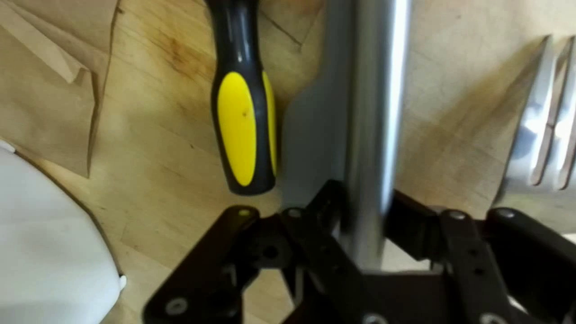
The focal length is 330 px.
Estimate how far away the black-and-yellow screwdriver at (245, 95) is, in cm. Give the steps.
Real size ≈ 2.7 cm
Edge pixels: (211, 98), (273, 94)
Size in the image = sqrt((273 - 211)^2 + (98 - 94)^2) = 62 px
Depth = focal length * real size / size in the image = 330 * 2.7 / 62 = 14.4 cm
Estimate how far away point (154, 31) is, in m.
0.163
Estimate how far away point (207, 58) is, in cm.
16.3
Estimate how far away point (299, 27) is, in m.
0.148
